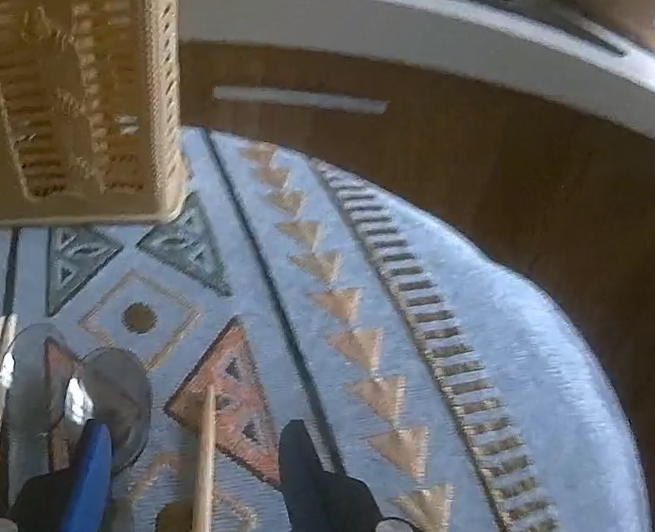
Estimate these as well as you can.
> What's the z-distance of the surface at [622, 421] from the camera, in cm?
about 24.7 cm
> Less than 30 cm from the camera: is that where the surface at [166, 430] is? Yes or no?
yes
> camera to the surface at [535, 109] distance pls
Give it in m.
about 0.428 m
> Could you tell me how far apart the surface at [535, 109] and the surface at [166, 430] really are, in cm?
about 41.6 cm
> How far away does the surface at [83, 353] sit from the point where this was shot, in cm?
about 20.1 cm
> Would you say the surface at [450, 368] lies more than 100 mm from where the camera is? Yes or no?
yes
